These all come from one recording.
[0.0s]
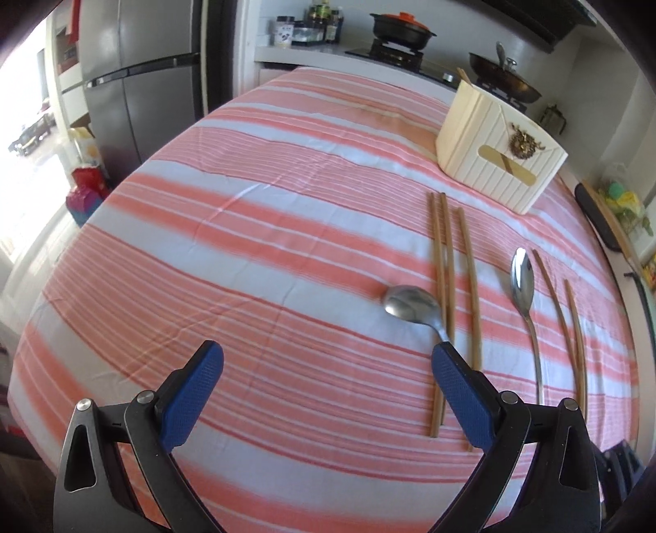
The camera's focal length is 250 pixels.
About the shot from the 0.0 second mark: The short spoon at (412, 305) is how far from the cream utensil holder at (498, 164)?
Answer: Around 24.0 cm, point to point.
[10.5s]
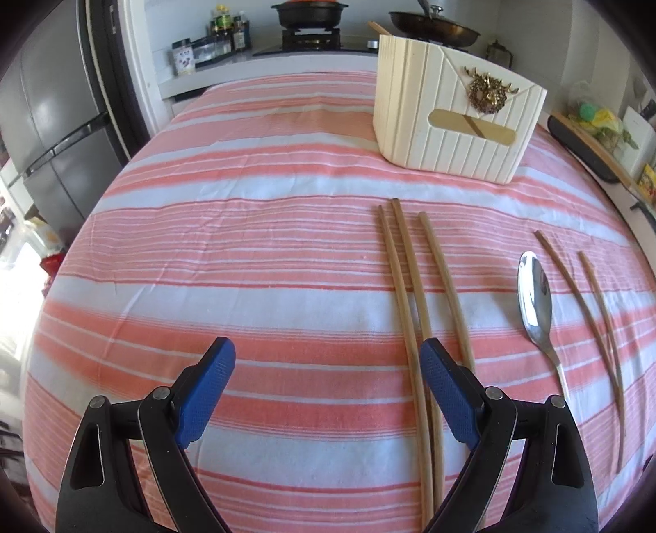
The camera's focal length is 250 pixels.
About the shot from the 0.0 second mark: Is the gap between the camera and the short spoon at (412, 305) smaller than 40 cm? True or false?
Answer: True.
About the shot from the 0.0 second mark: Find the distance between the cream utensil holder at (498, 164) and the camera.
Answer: It's 24.4 cm away.
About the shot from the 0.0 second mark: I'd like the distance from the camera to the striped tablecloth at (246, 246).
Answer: 17.5 cm or so.
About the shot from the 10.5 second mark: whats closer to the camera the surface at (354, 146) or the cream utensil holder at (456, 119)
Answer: That would be the cream utensil holder at (456, 119).
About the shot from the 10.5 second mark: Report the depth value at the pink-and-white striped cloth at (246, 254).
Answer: Roughly 15.9 cm.
